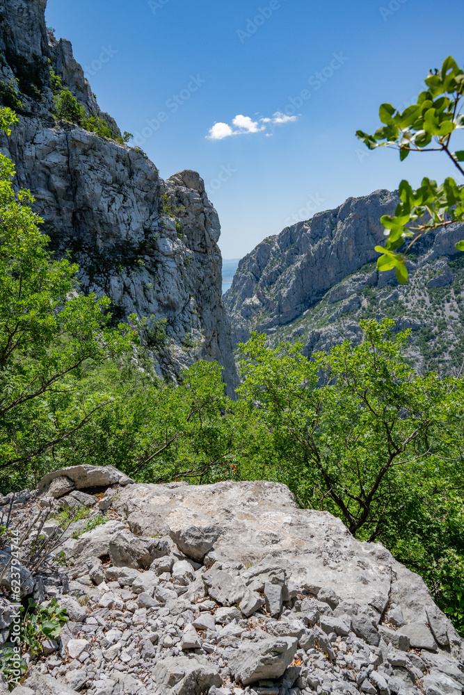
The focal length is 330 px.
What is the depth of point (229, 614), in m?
3.773
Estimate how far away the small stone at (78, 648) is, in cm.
325.6
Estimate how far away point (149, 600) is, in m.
3.959
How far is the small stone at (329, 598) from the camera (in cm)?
423.8
